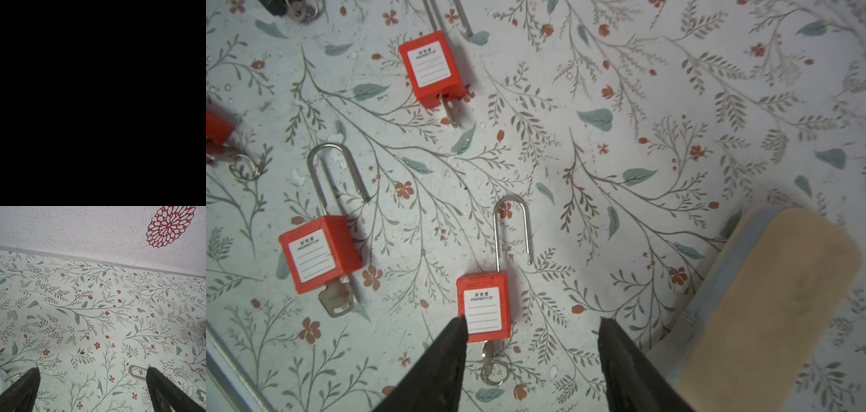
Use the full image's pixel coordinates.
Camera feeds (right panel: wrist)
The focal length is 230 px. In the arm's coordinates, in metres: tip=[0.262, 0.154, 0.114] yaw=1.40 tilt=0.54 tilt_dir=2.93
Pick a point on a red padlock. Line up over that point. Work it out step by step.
Red padlock: pixel (484, 306)
Where the gripper would land: (528, 270)
Gap right in the image ≈ -0.033 m
Gap up in the image ≈ -0.021 m
Image right, in the arm's axes = (cos(yaw), sin(yaw)) = (cos(1.40), sin(1.40)) = (0.170, 0.985)
Image up, in the arm's axes = (-sin(yaw), cos(yaw)) = (-0.985, 0.170)
Move = gap right × image right + gap up × image up = -0.033 × (0.170, 0.985) + (-0.021) × (-0.985, 0.170) = (0.015, -0.036) m
Target = tip + move = (0.262, 0.154) + (0.015, -0.036) = (0.277, 0.118) m
Distance to move = √(0.015² + (-0.036)²) = 0.039 m
Already lined up (within 0.02 m)? 0.039 ≥ 0.02, so no
